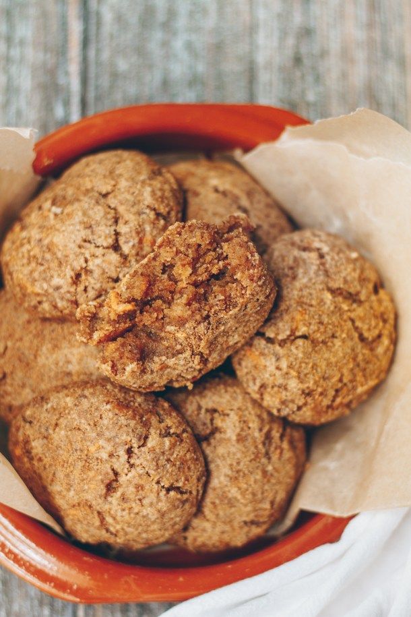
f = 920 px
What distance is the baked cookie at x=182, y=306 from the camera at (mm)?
258
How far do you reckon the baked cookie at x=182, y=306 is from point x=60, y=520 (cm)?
8.1
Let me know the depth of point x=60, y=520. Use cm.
28.4
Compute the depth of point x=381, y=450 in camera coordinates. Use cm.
29.2
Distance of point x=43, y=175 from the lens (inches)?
12.3
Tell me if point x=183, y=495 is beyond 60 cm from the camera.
no
